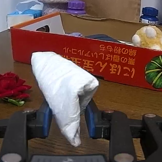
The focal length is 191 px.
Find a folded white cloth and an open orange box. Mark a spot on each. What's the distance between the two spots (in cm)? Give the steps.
Folded white cloth: pixel (65, 87), depth ≈ 11.4 cm
Open orange box: pixel (93, 62), depth ≈ 31.3 cm
Difference in the image plane ≈ 4.4 cm
Depth difference = 31.3 − 11.4 = 19.9 cm
Straight-line distance = √(difference in the image plane² + depth difference²) = √(4.4² + 19.9²) = 20.4 cm
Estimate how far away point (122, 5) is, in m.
0.553
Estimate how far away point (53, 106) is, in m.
0.115
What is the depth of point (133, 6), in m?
0.550
